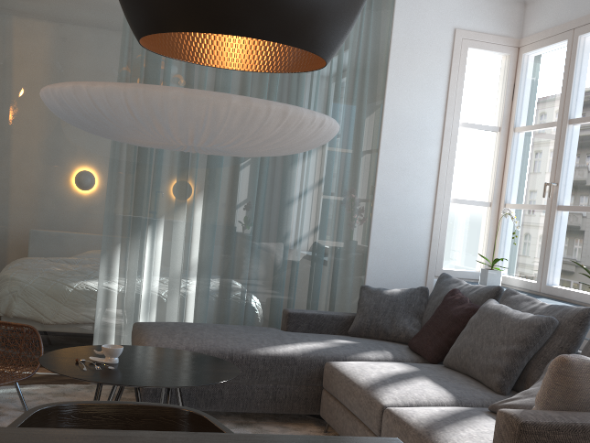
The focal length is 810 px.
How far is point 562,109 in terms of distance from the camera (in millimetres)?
5134

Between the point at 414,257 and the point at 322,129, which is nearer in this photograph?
the point at 322,129

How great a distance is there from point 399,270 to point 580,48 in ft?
58.8

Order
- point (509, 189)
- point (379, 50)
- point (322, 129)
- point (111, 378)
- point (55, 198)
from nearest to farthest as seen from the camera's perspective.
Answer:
point (111, 378) < point (322, 129) < point (55, 198) < point (379, 50) < point (509, 189)

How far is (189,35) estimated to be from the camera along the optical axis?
1347 mm

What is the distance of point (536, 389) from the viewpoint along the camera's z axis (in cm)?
324

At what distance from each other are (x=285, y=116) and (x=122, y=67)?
1.96 metres

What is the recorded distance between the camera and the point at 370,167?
5.57m

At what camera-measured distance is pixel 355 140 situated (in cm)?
554

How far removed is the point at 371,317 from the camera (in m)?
5.05

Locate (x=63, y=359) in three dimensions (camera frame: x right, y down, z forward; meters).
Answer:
(-0.98, 0.58, 3.41)

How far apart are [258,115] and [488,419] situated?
1.59 metres

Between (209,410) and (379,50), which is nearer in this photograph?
(209,410)

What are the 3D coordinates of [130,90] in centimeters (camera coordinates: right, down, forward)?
(-68, -54, 342)

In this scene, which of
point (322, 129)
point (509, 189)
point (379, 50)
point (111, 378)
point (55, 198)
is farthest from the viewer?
point (509, 189)

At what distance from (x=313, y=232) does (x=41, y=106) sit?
1.89 meters

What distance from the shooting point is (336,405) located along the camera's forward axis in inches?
159

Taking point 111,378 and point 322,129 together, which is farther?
point 322,129

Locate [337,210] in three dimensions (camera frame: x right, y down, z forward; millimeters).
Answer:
(287, -69, 5527)

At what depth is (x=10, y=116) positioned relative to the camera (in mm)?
5037

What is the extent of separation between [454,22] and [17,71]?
2876mm

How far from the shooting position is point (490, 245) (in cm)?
579

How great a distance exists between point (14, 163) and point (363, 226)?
2291mm
